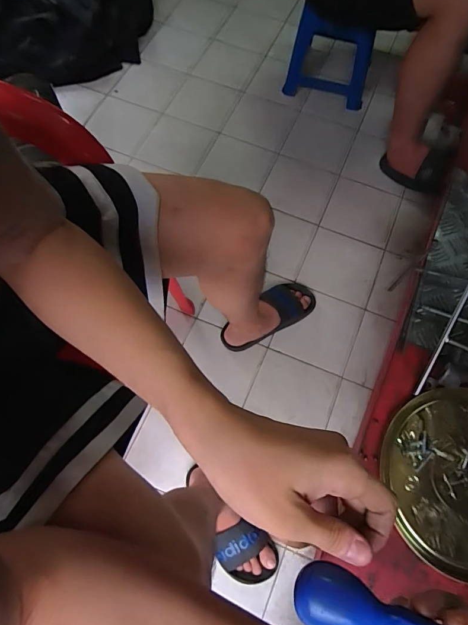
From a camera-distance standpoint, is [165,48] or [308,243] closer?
[308,243]

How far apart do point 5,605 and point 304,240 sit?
1.014m

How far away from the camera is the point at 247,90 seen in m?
1.309

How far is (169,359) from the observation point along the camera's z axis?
0.254 m

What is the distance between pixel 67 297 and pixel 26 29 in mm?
1466

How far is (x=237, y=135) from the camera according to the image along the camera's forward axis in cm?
123.8

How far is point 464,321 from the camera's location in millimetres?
631

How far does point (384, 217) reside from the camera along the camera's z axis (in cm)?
112.5

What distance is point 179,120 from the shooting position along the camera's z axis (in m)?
1.257

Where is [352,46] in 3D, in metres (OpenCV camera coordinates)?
(0.421, -0.930, 1.356)

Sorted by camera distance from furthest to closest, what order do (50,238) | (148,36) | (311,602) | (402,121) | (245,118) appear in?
(148,36) → (245,118) → (402,121) → (50,238) → (311,602)

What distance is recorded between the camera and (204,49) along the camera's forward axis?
4.677ft

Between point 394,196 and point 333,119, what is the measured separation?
0.351 meters

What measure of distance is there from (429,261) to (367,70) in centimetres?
104.3

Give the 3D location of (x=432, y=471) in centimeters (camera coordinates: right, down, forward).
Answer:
(29.5, 23.5, 54.4)

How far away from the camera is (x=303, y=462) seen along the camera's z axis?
0.707 ft

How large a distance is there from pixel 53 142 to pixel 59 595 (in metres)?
0.489

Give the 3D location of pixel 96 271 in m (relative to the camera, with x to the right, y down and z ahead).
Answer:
(-0.106, -0.032, 0.307)

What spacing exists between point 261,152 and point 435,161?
510mm

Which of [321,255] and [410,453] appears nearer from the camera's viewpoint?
[410,453]

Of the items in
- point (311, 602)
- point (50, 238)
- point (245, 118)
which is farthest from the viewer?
point (245, 118)

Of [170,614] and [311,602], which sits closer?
[311,602]

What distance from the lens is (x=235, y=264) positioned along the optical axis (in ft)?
1.702
